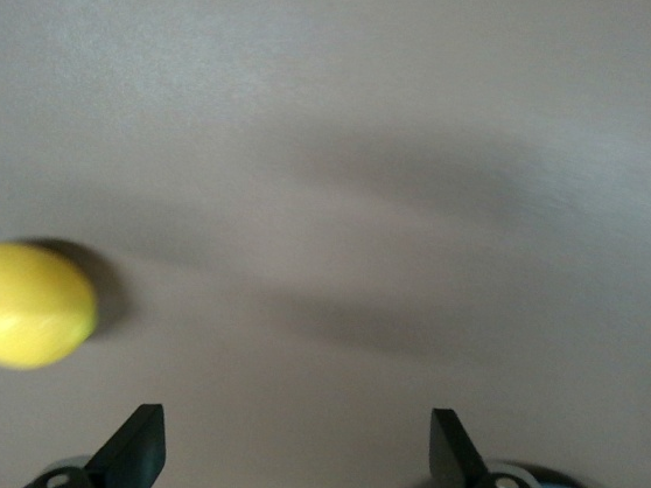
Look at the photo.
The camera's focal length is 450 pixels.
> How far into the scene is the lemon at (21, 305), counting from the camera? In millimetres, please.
Roughly 224 mm.
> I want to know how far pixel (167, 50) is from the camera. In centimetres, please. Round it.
It's about 24 cm away.
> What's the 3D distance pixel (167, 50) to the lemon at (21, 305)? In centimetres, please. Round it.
Best guess: 15 cm.
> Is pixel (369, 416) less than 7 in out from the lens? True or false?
false
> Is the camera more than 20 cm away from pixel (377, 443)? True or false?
true
